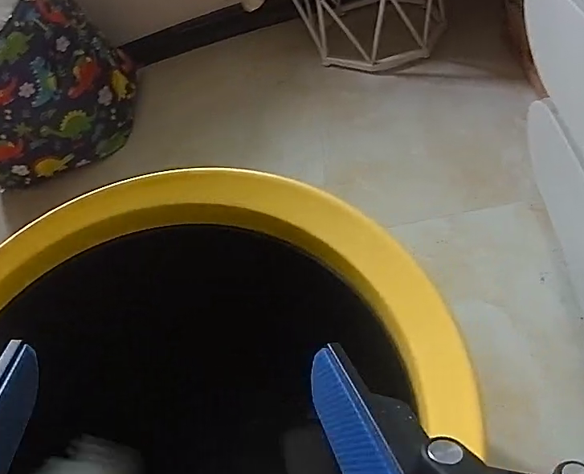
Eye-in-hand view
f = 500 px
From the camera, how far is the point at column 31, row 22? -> around 90.0 cm
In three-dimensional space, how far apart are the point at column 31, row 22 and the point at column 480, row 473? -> around 113.9 cm
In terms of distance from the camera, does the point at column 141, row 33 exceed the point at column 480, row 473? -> yes
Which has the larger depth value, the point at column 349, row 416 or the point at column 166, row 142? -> the point at column 166, row 142
